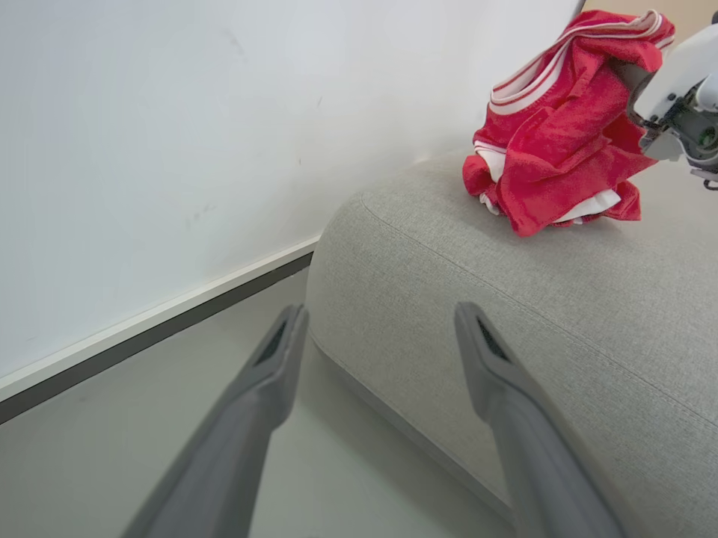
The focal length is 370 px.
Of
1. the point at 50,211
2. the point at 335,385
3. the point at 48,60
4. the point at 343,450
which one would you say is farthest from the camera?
the point at 335,385

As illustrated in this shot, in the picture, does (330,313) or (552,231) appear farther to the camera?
(330,313)

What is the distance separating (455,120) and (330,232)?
77.4 centimetres

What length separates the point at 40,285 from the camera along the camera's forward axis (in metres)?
0.426

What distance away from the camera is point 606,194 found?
1.237 feet

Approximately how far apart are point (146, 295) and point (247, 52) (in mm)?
373

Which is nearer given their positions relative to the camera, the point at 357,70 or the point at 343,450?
the point at 343,450

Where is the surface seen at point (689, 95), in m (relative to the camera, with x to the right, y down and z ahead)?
(0.276, -0.146, 0.286)

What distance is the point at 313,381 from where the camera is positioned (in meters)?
0.611

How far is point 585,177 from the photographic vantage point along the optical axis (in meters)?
0.372

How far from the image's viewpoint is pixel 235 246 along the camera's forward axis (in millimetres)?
647

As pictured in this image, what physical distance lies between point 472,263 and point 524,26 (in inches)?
42.08

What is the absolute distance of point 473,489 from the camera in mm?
458

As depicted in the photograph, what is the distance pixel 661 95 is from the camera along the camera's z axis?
287 millimetres

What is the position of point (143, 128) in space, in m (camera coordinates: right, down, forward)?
(-0.249, -0.163, 0.431)

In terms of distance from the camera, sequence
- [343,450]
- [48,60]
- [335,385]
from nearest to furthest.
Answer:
[48,60]
[343,450]
[335,385]

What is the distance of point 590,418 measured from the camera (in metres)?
0.313

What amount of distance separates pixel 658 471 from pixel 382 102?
0.725 meters

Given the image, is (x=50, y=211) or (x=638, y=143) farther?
(x=50, y=211)

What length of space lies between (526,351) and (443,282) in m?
0.106

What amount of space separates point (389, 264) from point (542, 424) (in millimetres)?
342

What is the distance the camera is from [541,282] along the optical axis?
35.9 cm

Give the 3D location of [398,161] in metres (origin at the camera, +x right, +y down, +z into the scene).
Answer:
(0.101, -0.273, 0.933)
